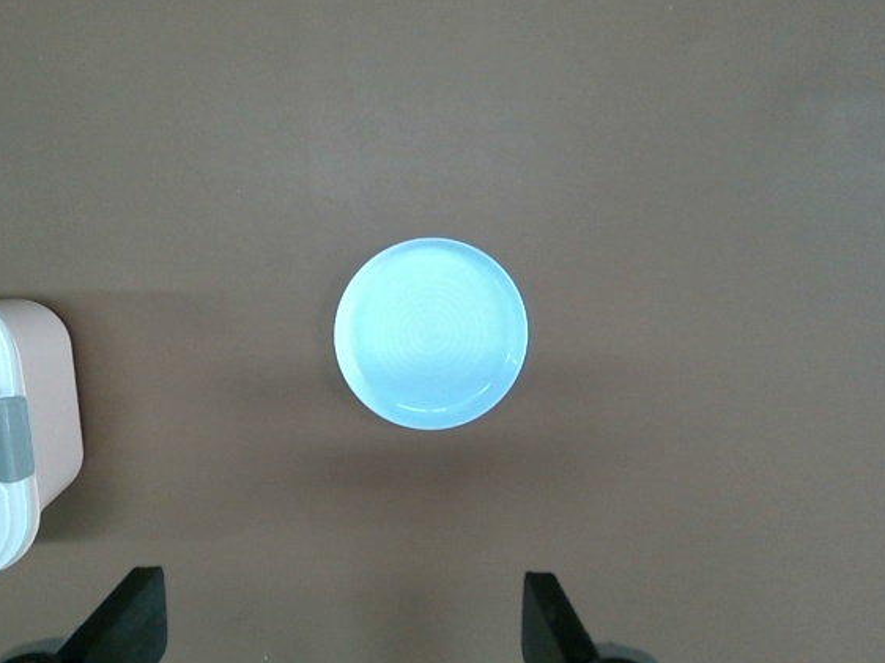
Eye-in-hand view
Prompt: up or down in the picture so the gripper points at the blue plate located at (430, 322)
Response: Up

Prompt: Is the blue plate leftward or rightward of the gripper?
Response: Right

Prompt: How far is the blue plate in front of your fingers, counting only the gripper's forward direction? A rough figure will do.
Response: 44cm

